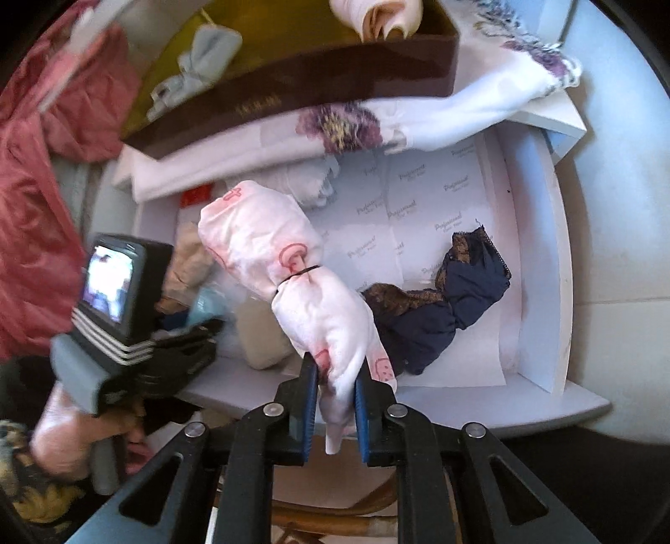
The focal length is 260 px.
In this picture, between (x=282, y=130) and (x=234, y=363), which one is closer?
(x=282, y=130)

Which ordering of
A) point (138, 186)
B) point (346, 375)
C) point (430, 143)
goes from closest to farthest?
point (346, 375), point (430, 143), point (138, 186)

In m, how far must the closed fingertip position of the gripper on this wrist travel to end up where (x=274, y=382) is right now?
0.127

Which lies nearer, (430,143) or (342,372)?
(342,372)

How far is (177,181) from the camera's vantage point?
21.2 cm

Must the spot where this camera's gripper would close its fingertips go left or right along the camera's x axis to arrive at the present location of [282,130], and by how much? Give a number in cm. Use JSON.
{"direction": "left", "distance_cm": 4.0}

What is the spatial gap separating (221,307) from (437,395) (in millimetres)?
247

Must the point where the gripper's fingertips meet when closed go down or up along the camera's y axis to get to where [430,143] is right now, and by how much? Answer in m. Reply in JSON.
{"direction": "up", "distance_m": 0.139}

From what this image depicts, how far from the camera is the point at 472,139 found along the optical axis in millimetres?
240

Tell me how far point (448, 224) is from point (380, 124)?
0.139m

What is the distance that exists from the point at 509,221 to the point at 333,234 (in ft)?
0.663

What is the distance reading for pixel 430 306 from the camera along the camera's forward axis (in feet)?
0.727

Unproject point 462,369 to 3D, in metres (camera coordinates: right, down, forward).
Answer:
(0.133, 0.083, 0.225)

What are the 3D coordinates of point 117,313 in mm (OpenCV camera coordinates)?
(-151, 18, 135)

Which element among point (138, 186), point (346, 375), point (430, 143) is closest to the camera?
point (346, 375)

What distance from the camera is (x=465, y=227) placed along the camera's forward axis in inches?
9.53

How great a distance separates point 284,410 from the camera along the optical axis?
0.076m

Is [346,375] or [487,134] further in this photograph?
[487,134]

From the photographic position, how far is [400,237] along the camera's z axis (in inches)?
10.26

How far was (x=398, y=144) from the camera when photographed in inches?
6.32

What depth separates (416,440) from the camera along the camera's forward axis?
2.42 inches

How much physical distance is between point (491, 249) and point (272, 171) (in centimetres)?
23.1

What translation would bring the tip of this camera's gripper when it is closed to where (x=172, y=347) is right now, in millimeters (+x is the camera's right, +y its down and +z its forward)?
(-134, 14, 53)

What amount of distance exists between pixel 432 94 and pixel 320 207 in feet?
0.570

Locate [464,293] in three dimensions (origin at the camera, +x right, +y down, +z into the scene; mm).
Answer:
(121, 5, 209)

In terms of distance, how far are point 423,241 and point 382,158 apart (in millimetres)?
110

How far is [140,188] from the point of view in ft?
0.726
